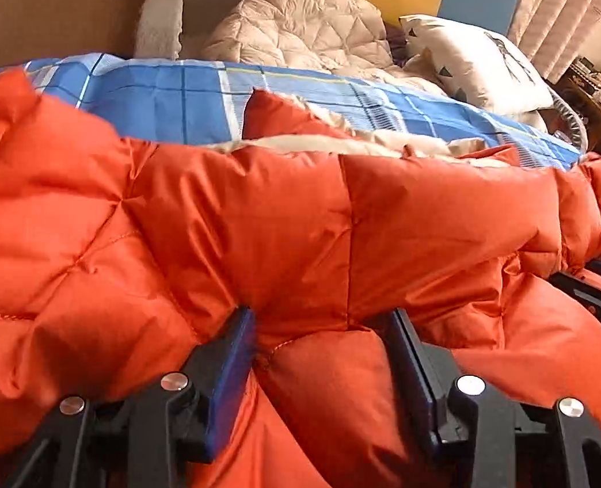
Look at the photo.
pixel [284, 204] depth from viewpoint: 11.6 cm
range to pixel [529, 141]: 46.0 cm
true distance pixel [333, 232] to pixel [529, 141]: 51.4 cm
